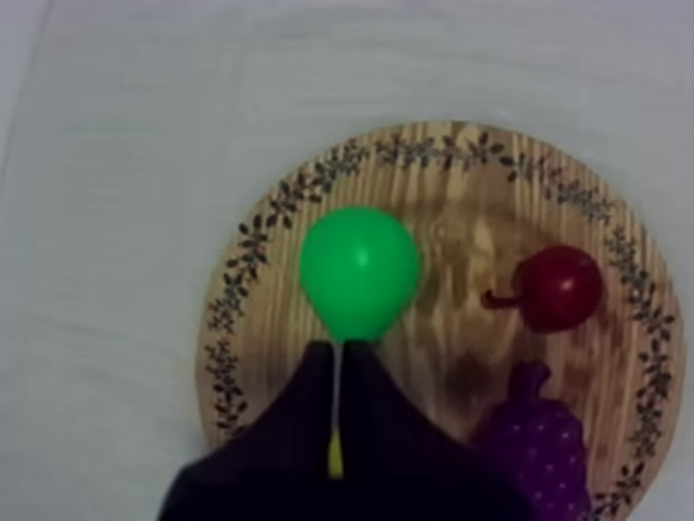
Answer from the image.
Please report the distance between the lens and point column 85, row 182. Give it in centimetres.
38.9 cm

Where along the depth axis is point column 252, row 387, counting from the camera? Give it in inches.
13.7 in

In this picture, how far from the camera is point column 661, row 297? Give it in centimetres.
31.0 cm

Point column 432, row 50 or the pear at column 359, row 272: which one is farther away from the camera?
point column 432, row 50

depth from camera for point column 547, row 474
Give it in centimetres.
27.7 cm

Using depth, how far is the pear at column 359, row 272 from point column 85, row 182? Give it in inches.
9.7 in

